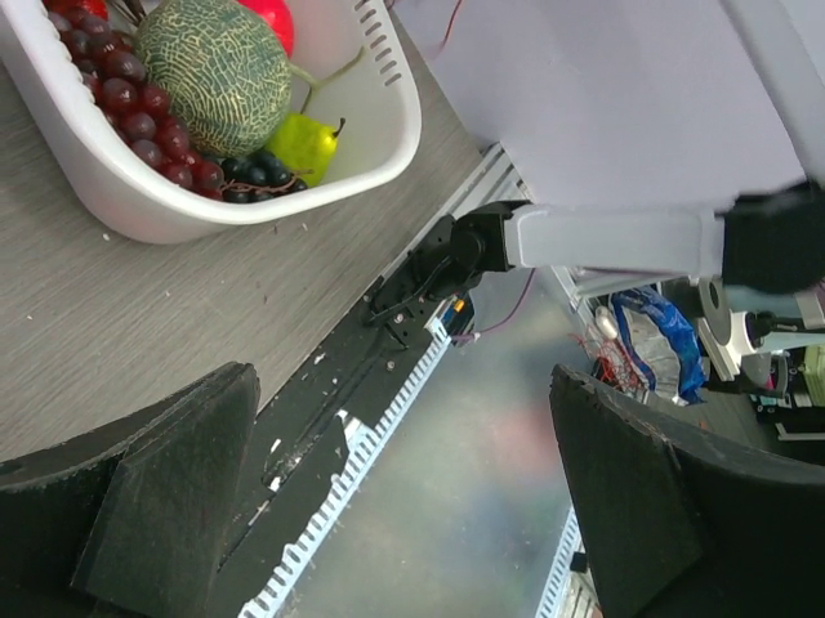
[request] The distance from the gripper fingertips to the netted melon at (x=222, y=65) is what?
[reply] About 312 millimeters.
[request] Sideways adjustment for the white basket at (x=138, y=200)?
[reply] Left by 161 millimeters.
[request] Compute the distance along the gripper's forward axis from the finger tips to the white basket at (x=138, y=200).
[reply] About 166 millimeters.
